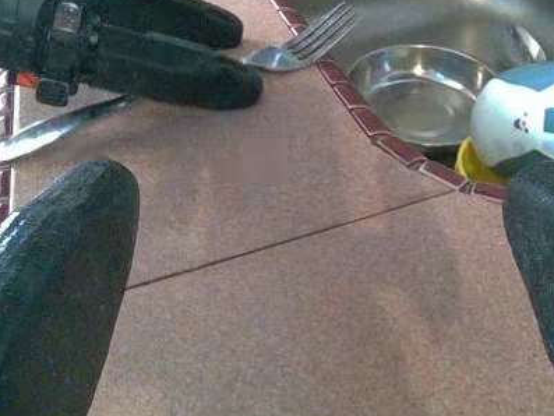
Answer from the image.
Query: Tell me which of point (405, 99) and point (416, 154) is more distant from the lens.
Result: Point (405, 99)
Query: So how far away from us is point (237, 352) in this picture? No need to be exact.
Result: 18 cm
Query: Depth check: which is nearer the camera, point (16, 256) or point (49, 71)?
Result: Point (16, 256)
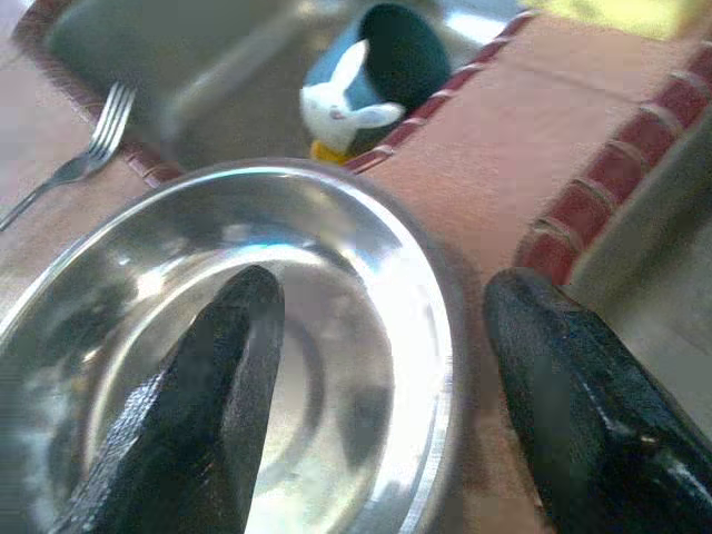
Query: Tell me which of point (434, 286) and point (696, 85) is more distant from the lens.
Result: Point (696, 85)
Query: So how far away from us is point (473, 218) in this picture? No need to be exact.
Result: 16 cm
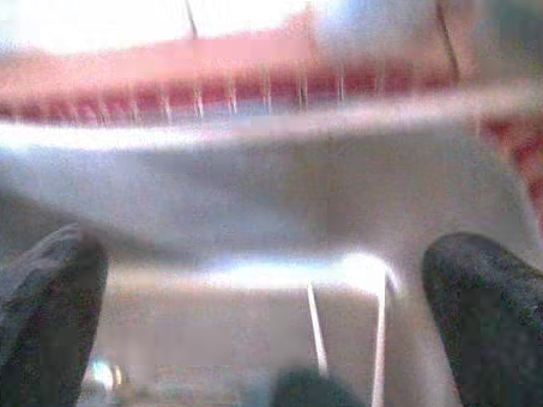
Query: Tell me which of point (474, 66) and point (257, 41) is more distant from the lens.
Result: Point (257, 41)
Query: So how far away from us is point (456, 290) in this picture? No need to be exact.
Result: 9 cm
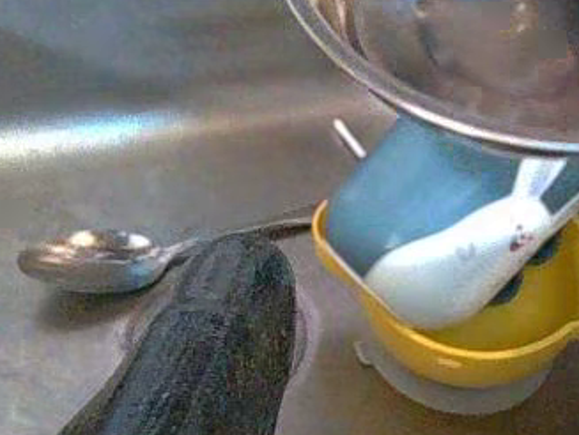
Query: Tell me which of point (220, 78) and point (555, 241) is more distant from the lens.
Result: Point (220, 78)
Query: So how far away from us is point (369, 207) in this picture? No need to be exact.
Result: 28 cm
